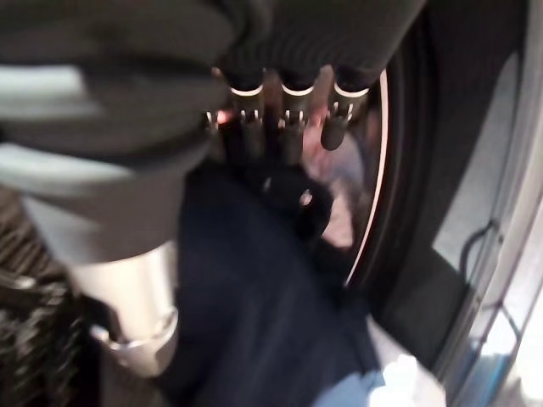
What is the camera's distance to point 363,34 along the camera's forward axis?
0.204 feet

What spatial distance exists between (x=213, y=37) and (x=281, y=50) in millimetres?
20

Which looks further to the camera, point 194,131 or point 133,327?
point 133,327

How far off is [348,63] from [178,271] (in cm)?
10.9

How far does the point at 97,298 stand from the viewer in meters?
0.077

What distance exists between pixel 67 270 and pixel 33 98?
0.152 feet

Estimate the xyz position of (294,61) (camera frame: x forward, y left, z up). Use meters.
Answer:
(0.069, -0.009, 0.040)

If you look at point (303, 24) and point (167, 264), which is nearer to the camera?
point (303, 24)

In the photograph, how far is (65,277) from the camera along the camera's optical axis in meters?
0.129

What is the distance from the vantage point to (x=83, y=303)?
80 mm

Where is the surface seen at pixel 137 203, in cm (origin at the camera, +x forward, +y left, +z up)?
(6.2, 2.8, 0.3)

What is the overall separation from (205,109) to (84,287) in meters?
0.059

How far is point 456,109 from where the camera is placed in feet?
0.581

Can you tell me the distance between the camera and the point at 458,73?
0.168 meters

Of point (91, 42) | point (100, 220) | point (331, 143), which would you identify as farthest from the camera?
point (331, 143)

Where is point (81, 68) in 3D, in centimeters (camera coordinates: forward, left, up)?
(4.2, 2.8, 2.3)

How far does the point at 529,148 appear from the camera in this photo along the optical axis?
0.525 feet

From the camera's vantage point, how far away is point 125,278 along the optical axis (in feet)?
0.244

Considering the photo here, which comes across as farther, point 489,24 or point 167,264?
point 489,24

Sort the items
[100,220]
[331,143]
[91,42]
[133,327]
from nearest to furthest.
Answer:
[91,42]
[100,220]
[133,327]
[331,143]

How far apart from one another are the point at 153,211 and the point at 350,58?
6.4 centimetres

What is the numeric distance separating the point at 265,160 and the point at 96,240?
144mm

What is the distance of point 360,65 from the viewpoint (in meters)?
0.074
